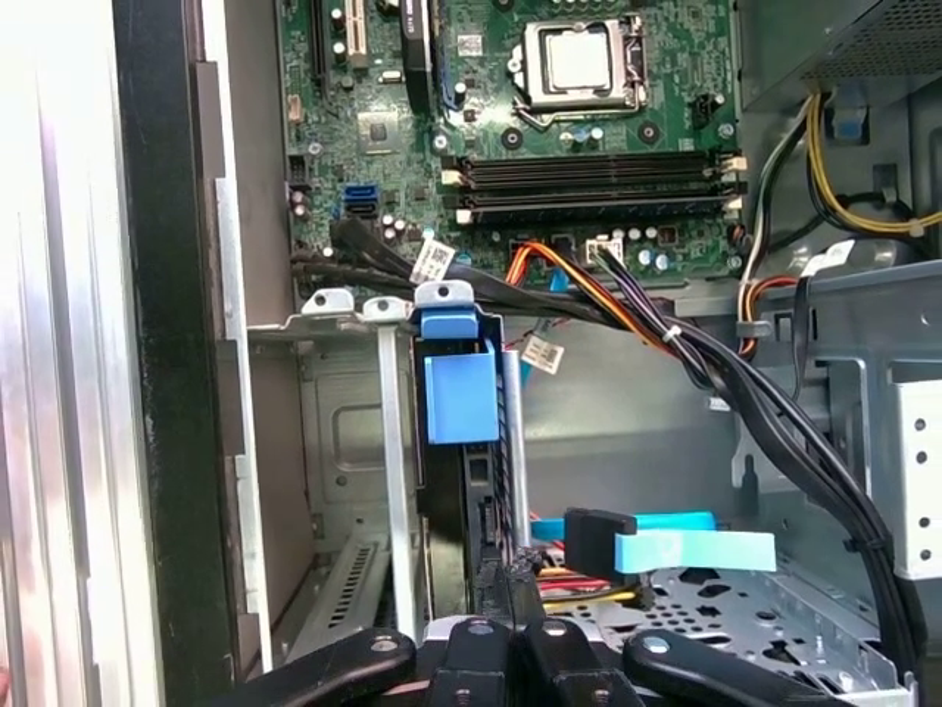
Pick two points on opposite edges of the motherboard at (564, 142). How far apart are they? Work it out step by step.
Physical span ~ 24.5 cm
Opposite edges: (286, 142), (736, 142)
Span in the image = 736 - 286 = 450 px
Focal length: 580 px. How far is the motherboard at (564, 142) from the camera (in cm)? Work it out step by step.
Distance from the camera = focal length * physical span / span in the image = 580 * 24.5 / 450 = 31.6 cm
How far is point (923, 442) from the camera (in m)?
0.176
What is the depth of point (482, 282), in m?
0.247
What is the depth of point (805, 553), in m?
0.289
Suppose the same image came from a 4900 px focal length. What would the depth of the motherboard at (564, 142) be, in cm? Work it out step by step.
Distance from the camera = focal length * physical span / span in the image = 4900 * 24.5 / 450 = 266.8 cm
